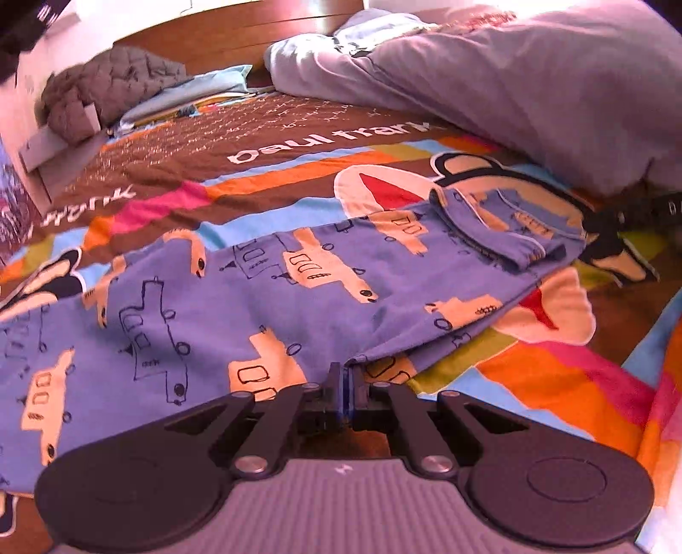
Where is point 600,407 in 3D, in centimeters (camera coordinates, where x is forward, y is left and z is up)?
(11.3, -12.9, -5.6)

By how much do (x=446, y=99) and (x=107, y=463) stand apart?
0.633m

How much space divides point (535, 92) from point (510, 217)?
20.6 cm

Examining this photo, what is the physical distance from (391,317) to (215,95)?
138.6 cm

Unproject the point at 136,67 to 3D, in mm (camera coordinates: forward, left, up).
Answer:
(931, 972, 1069)

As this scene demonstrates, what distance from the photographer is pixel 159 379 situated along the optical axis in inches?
6.12

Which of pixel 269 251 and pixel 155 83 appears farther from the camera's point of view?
pixel 155 83

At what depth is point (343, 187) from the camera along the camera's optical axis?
34.6 centimetres

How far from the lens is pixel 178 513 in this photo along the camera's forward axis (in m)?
0.041

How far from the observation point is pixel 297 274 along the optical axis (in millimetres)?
225

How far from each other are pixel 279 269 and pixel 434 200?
16.5 centimetres

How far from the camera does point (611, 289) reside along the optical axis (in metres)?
0.190

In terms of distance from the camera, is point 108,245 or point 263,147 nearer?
point 108,245

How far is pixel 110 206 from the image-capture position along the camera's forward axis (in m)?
0.376

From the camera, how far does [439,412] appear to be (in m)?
0.088

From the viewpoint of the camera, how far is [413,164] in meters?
0.395

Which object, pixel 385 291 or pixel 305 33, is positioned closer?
pixel 385 291

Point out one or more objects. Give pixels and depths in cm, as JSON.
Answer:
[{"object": "pants", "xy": [264, 298], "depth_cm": 20.8}]
